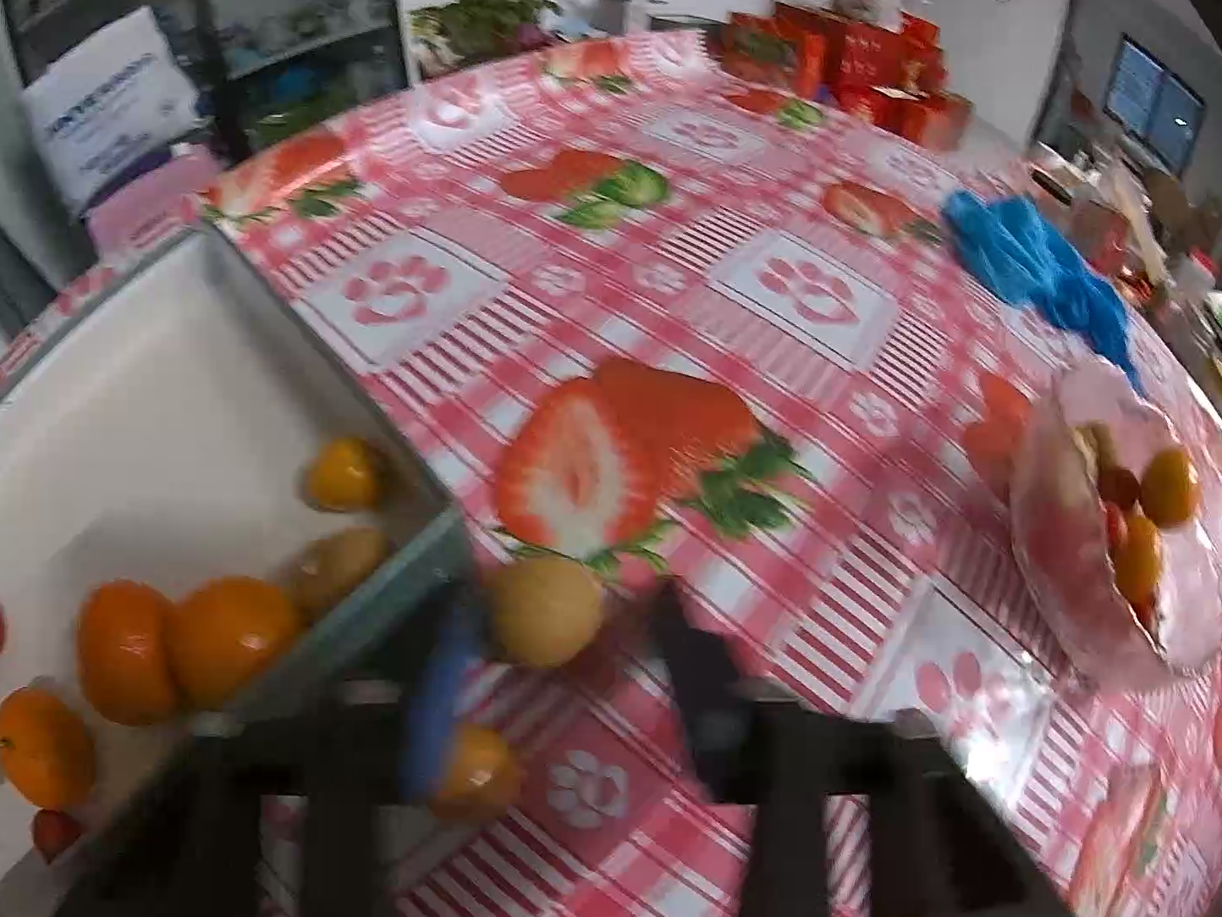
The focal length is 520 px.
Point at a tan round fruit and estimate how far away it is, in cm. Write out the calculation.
Pixel: (548, 599)
Opposite edges: (546, 555), (546, 667)
Size in the image = 667 − 555 = 112 px
Physical size ≈ 2.5 cm
Distance from the camera = focal length × physical size ÷ size in the image = 520 × 2.5 ÷ 112 = 11.6 cm
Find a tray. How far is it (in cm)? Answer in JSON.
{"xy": [153, 443], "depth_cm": 15.7}
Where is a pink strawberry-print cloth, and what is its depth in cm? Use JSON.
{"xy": [464, 297], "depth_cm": 19.7}
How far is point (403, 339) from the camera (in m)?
0.185
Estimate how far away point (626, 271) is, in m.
0.204
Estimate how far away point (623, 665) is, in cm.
12.1
